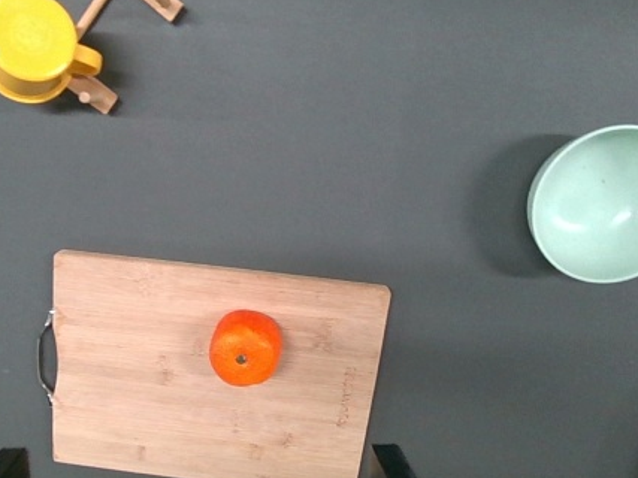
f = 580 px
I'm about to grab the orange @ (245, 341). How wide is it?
The orange @ (245, 341): about 6.6 centimeters.
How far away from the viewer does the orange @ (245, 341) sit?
52.2 centimeters or so.
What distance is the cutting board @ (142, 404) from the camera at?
The depth is 60.7 centimeters.
